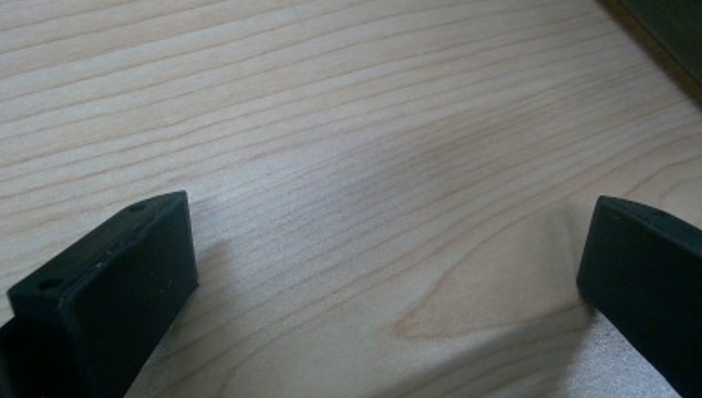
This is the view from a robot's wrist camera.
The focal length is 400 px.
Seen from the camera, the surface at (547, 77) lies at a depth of 123 millimetres.
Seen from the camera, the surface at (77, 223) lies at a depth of 104 millimetres.
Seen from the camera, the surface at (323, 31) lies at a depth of 130 millimetres.
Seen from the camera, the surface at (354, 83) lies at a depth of 122 millimetres.
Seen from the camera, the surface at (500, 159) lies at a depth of 111 millimetres.
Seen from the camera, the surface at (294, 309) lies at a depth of 96 millimetres.
